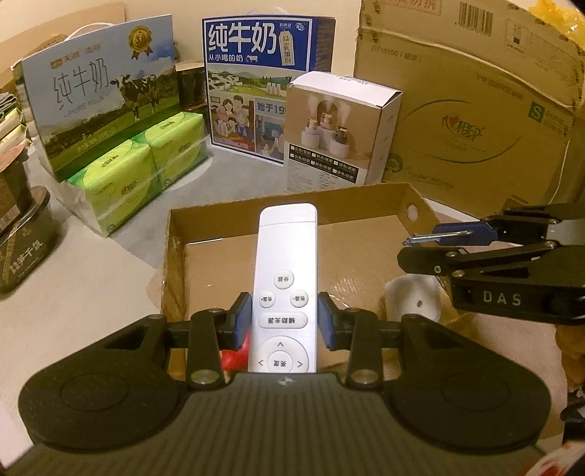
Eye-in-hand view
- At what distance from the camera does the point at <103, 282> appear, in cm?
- 29.8 centimetres
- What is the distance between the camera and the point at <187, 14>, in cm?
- 94.2 centimetres
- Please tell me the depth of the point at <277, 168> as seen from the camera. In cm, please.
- 49.3 centimetres
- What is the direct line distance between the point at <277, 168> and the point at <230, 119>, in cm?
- 13.7 centimetres
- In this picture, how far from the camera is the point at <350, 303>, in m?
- 0.299 metres
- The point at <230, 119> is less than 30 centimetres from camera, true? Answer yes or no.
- no
